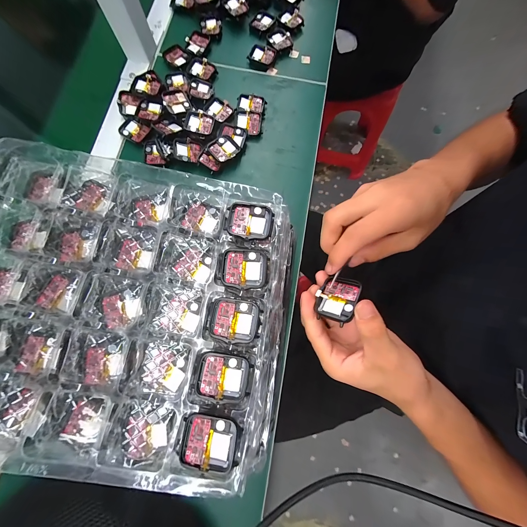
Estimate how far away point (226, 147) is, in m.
0.33
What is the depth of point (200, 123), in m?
0.34
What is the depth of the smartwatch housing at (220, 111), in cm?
35.9
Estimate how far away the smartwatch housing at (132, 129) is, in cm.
34.5
